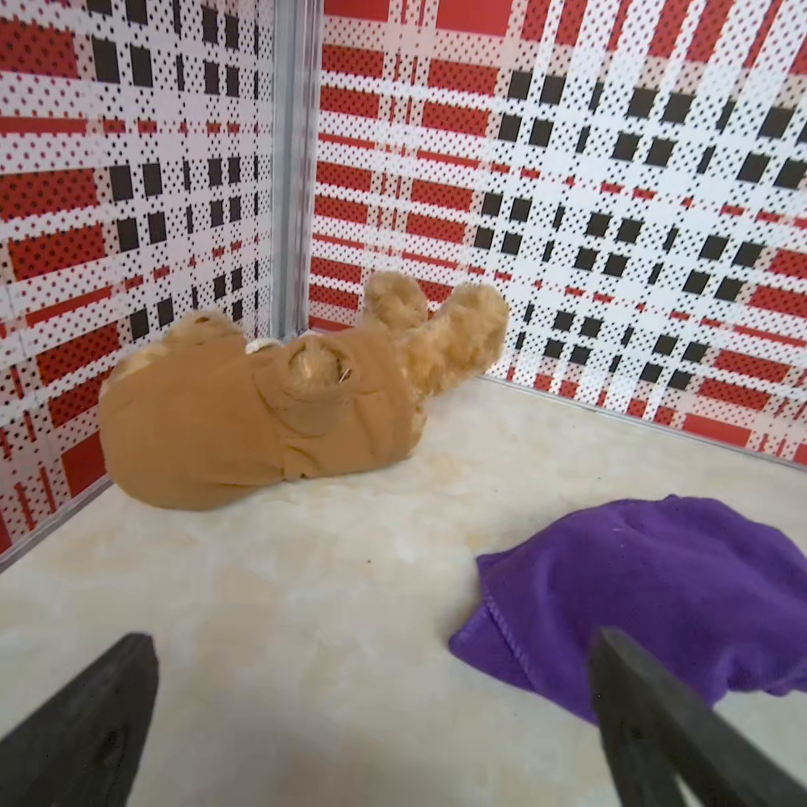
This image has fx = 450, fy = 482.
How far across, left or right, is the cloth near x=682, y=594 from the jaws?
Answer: 15.0 cm right.
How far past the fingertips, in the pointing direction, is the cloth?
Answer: 8.8 cm.
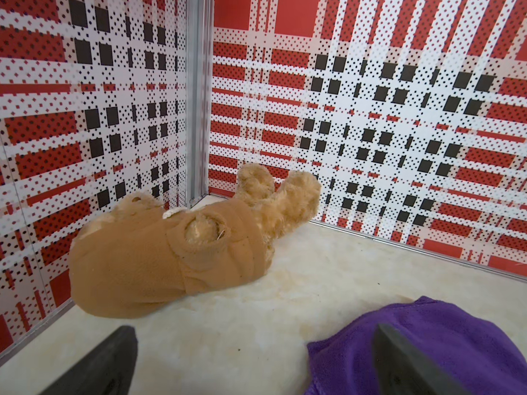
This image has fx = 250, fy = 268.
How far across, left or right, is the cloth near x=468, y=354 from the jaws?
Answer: 17.2 cm right.
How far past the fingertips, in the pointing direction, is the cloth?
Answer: 5.7 cm.
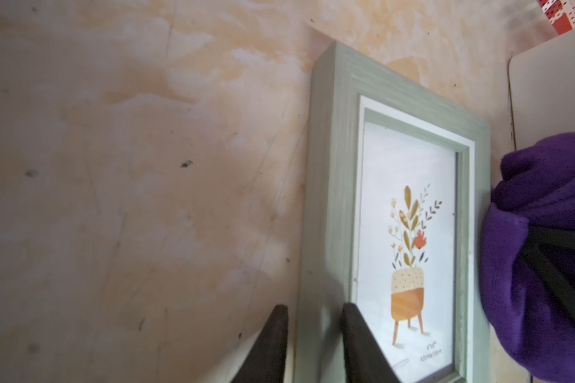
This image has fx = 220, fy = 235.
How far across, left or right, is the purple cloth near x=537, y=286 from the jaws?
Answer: 14.9 cm right.
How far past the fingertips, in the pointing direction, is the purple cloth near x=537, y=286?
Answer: 3.8 cm.
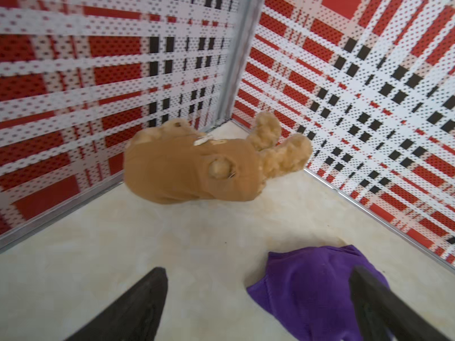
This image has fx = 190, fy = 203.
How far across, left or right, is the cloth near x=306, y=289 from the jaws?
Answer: 6.8 cm right.
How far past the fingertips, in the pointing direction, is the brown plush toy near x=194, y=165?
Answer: 17.6 cm.
